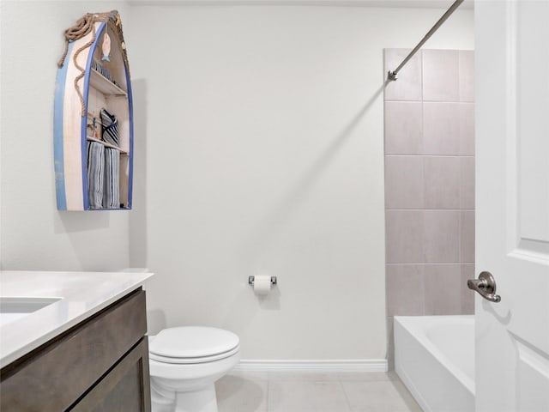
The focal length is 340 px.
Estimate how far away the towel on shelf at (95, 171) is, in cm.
148.9
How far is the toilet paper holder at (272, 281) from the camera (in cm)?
211.9
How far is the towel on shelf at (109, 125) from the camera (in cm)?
169.2
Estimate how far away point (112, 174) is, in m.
1.645
